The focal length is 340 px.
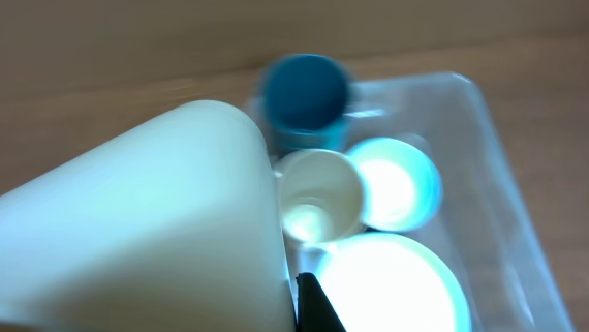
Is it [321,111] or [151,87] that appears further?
[151,87]

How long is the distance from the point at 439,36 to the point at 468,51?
6.5 centimetres

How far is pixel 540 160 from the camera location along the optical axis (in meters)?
0.510

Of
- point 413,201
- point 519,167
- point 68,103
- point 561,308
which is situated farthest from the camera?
point 68,103

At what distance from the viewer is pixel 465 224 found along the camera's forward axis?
18.23 inches

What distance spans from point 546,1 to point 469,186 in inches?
13.83

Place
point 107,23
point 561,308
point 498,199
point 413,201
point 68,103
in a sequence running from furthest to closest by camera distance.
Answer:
1. point 68,103
2. point 107,23
3. point 413,201
4. point 498,199
5. point 561,308

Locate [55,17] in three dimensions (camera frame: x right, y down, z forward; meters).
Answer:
(-0.316, -0.197, 0.437)

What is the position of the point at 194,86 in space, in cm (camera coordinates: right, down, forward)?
(-17.0, -13.5, 57.0)

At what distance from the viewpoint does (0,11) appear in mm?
421

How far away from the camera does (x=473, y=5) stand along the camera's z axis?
1.705ft

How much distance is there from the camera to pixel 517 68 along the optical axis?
1.899 ft

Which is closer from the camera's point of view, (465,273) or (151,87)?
(465,273)

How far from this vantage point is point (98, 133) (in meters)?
0.536

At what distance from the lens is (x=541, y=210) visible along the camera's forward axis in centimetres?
47.9

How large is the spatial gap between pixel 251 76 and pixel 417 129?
0.287 metres

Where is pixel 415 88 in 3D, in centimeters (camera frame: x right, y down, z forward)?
(14.8, -9.5, 41.0)

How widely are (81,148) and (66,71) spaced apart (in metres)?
0.124

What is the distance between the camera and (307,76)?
344mm

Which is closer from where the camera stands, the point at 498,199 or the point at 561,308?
the point at 561,308

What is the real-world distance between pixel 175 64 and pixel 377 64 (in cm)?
34.2

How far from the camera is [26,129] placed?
1.769ft

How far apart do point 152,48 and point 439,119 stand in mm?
435
